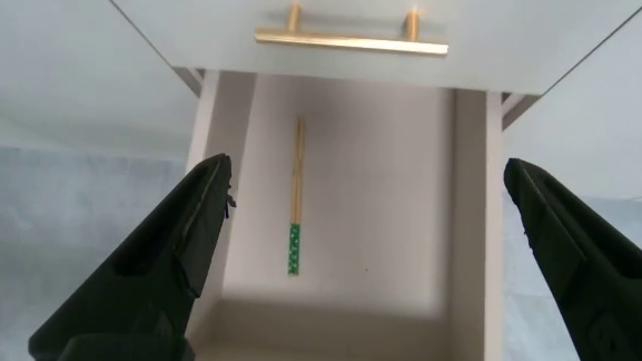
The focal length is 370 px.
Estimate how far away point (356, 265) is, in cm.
50.7
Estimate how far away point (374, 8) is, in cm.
29.7
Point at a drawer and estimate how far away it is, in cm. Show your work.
Location: (521, 26)
Endpoints: (145, 35), (608, 35)
Size in pixels = 608 - 145 = 463 px
Physical size ≈ 42.0 cm
Depth = focal length * physical size / size in pixels = 370 * 42.0 / 463 = 33.6 cm
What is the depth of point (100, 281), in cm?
7.3
